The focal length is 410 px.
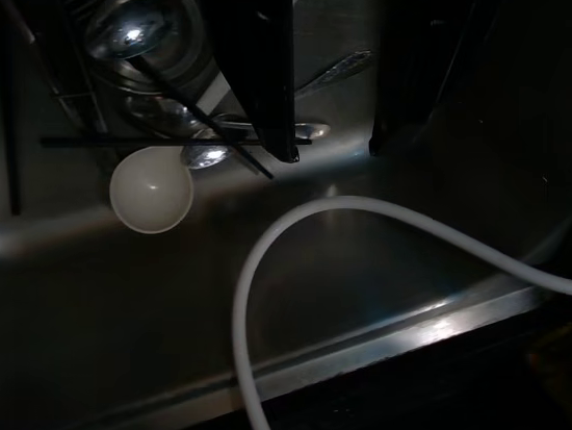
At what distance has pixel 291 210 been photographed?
0.354 metres

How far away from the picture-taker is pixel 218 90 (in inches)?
13.37

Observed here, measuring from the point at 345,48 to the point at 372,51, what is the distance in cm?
2.6

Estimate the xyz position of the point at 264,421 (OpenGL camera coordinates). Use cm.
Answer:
(-1.4, -14.0, -28.2)

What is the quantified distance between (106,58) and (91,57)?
1.1cm

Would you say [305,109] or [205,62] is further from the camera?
[305,109]

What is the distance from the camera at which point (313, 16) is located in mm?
332

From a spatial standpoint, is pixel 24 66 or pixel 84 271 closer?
pixel 24 66

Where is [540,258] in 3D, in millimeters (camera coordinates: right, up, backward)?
(190, -33, -299)

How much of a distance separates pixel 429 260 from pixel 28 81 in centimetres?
33.7

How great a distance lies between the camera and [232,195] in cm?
40.4

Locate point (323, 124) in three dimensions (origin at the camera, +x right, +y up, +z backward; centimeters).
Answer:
(3.9, 9.0, -41.0)

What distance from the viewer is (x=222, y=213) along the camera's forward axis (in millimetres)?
394

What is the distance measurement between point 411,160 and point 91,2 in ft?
0.925

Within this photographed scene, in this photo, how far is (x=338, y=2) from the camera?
32.9cm

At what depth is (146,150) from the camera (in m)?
0.363

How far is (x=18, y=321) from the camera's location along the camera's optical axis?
34.3 centimetres

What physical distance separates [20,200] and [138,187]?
0.104 m

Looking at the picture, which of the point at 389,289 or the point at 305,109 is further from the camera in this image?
the point at 305,109

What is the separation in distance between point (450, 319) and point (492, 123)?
0.156 meters

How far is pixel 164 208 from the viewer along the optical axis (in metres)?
0.377
